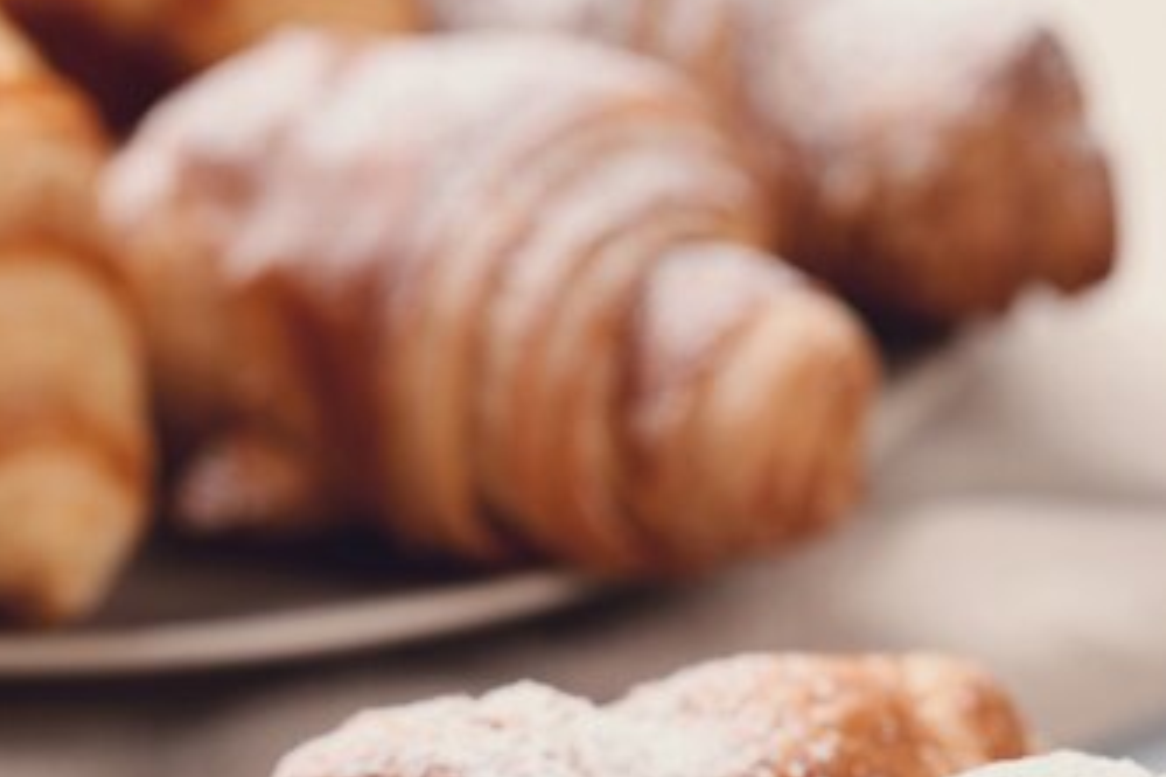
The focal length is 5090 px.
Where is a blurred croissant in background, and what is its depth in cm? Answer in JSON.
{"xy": [484, 306], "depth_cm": 75.2}
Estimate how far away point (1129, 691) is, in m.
0.74
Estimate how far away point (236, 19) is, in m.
0.83
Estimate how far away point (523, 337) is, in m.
0.75
